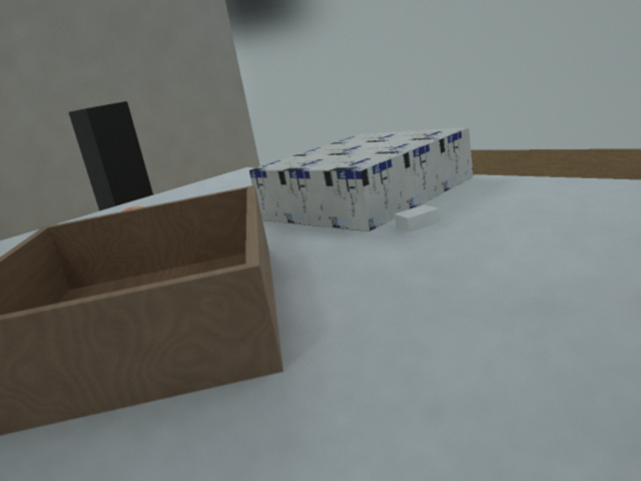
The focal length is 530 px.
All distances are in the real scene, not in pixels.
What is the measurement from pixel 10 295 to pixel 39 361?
0.144m

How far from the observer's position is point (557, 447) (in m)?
0.211

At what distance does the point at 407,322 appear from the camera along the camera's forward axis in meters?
0.332

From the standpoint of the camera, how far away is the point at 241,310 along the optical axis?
28.7 cm

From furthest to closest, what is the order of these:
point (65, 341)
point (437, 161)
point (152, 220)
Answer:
point (437, 161) > point (152, 220) > point (65, 341)

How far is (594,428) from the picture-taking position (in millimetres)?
217

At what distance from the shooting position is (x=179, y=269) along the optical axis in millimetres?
505

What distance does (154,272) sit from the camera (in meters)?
0.509

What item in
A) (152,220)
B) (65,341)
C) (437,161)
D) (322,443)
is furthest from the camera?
(437,161)

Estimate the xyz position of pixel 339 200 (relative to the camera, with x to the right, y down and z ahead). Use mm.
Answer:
(19, -40, 535)

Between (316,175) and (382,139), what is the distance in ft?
0.513

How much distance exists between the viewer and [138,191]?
2044mm

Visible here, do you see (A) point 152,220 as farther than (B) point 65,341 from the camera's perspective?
Yes

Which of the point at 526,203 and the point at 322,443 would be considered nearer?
the point at 322,443

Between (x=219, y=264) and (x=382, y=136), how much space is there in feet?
0.998

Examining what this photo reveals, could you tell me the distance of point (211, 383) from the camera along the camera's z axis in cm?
29.8

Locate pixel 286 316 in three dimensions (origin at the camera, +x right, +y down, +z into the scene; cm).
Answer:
(-2.4, 5.3, 37.1)

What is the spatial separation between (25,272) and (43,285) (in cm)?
2.9

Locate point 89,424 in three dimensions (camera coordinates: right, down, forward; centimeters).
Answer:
(-12.5, 10.0, 28.5)

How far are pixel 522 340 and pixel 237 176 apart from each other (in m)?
0.754

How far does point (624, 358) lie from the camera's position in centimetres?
25.8

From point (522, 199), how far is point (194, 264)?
333 millimetres

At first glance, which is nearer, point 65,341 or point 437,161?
point 65,341
